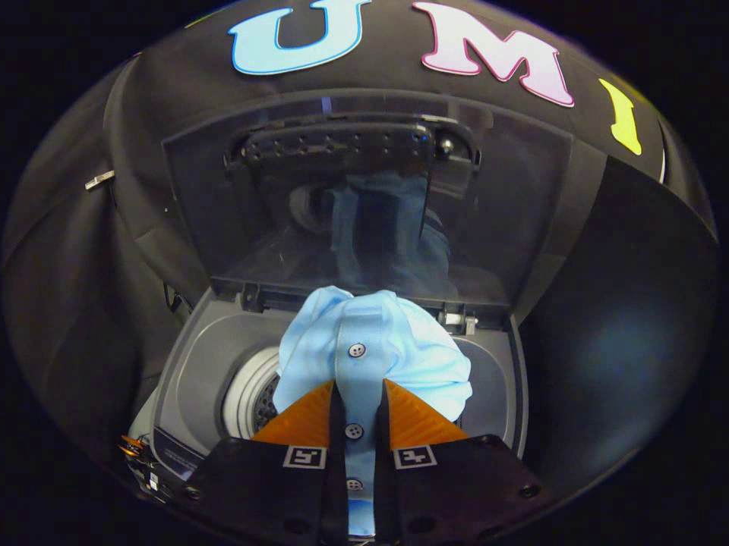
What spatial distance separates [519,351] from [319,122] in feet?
0.951

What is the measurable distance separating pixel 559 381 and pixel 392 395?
0.202m

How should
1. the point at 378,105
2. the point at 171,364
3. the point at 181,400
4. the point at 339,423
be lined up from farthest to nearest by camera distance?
the point at 171,364 → the point at 181,400 → the point at 378,105 → the point at 339,423

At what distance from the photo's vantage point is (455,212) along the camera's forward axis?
0.184 metres

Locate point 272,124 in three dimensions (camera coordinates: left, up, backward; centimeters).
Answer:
(7.0, 13.1, -14.7)

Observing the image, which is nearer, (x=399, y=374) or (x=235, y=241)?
(x=399, y=374)

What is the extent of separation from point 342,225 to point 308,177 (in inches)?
2.14

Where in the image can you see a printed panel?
(175,458)

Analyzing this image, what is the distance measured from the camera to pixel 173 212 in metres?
0.583

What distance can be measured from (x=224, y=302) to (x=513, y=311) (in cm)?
33.6

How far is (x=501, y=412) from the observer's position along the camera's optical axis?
167 mm

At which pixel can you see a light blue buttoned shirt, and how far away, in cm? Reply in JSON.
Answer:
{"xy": [373, 341], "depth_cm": 13.8}

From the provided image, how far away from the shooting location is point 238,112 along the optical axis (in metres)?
0.137

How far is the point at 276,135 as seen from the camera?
153mm

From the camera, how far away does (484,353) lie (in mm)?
218

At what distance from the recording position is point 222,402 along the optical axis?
0.237 m

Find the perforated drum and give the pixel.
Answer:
(255, 398)

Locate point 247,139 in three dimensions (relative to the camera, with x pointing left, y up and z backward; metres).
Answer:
(0.093, 0.123, -0.155)

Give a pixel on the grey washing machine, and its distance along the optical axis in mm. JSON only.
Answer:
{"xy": [194, 364], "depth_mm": 217}

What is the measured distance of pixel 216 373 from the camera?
0.792ft
